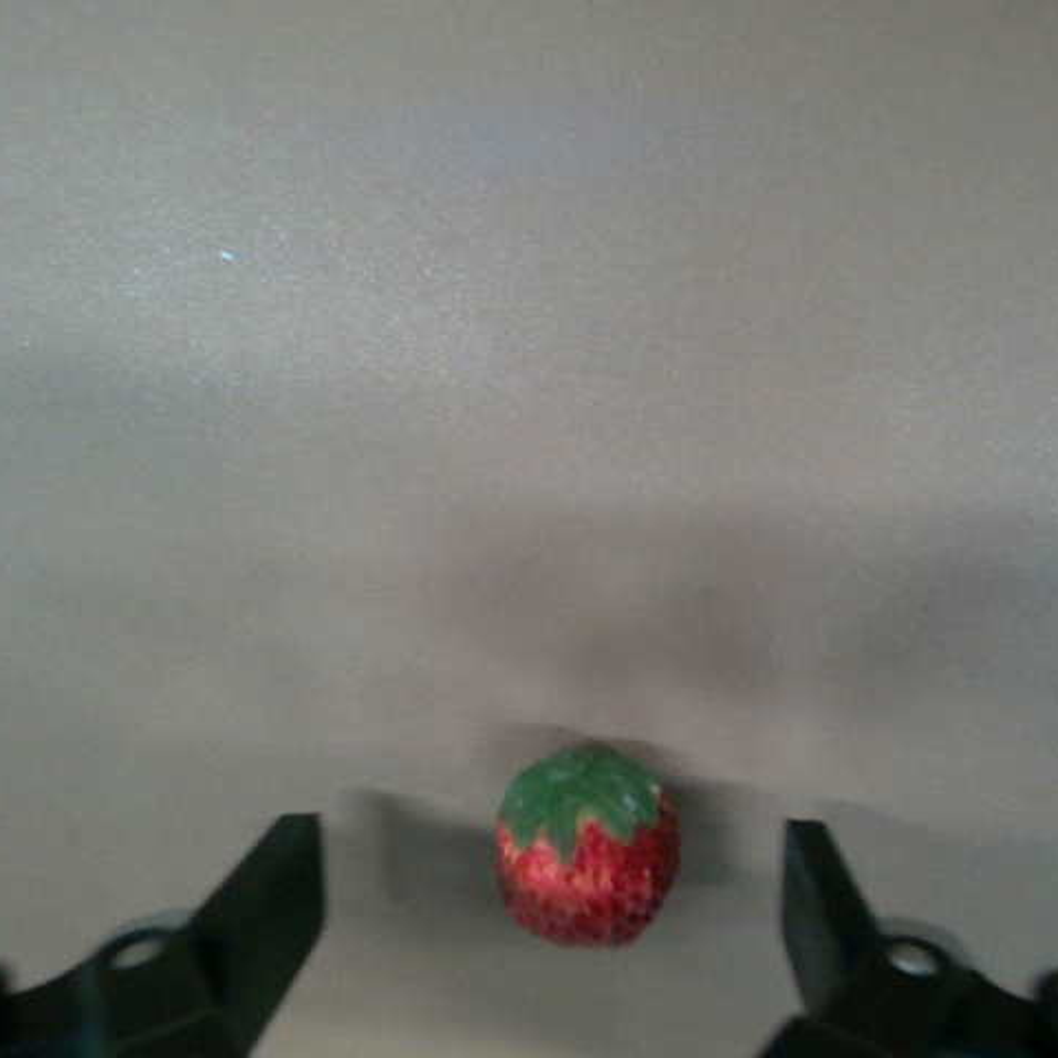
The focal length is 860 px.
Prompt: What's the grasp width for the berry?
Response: Probably around 3.2 cm.

